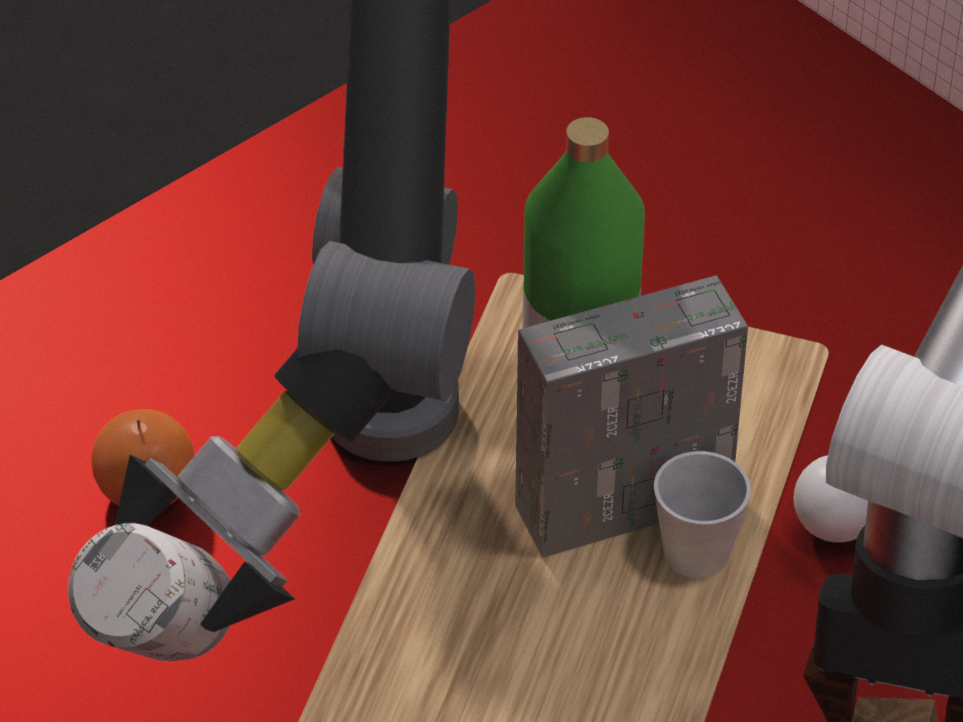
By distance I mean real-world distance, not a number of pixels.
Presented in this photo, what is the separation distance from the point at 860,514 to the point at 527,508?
250mm

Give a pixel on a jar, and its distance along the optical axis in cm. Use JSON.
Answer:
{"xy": [146, 593], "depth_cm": 179.4}

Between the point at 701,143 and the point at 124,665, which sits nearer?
the point at 124,665

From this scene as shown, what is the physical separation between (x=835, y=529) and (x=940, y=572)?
571mm

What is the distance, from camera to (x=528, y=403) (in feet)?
7.259

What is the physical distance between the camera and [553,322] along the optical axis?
2.191 m

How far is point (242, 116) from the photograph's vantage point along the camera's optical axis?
3.762m

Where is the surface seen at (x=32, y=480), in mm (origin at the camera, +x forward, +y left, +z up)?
(2347, 348, -92)

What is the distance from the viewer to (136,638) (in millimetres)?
1793

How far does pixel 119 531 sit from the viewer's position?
1808 millimetres

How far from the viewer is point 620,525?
2.299 meters

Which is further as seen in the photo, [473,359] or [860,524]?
[473,359]

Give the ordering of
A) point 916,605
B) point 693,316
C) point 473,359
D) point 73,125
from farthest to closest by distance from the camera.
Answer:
point 73,125 > point 473,359 > point 693,316 > point 916,605

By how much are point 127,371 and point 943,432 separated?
3.112ft

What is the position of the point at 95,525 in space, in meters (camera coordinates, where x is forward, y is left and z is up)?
(2.315, 0.295, -0.126)

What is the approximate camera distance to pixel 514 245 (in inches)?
99.47

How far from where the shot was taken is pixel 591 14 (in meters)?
2.732

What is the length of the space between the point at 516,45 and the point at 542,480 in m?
0.599
